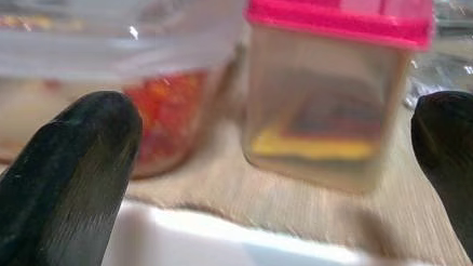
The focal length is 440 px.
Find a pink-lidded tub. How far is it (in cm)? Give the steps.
Position in the image: (338, 79)
Opposite edges: (249, 69), (403, 92)
Size in pixels = sqrt((403 - 249)**2 + (92 - 69)**2) = 156 px
Real size ~ 5.4 cm
Distance from the camera = focal length * real size / size in pixels = 440 * 5.4 / 156 = 15.2 cm
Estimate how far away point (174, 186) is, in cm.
16.6
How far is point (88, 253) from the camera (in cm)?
7.2
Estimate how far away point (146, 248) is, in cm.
14.7
